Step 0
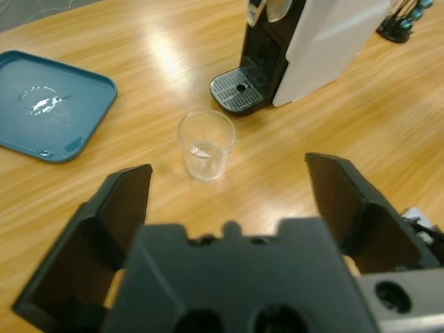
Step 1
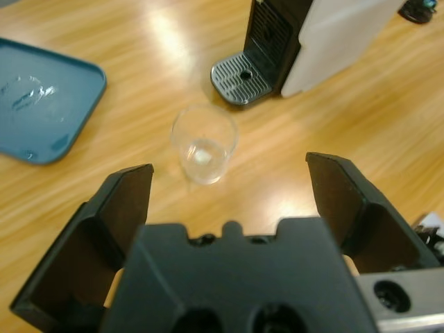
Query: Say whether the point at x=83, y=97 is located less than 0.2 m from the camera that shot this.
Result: no
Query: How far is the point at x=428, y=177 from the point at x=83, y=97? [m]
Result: 0.557 m
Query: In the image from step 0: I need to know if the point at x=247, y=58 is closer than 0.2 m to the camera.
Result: no
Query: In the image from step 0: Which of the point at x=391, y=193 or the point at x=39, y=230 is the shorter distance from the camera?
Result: the point at x=39, y=230
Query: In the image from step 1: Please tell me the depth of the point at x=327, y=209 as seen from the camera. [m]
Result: 0.100 m
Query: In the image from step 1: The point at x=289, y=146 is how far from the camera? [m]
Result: 0.321 m
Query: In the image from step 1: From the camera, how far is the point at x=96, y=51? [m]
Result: 0.334 m
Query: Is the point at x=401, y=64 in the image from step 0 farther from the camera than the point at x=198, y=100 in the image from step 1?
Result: yes
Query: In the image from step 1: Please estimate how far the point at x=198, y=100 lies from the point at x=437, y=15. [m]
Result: 0.653 m
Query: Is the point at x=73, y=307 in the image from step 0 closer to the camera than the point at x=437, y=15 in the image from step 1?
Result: yes
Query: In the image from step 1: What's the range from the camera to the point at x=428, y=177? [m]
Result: 0.330 m
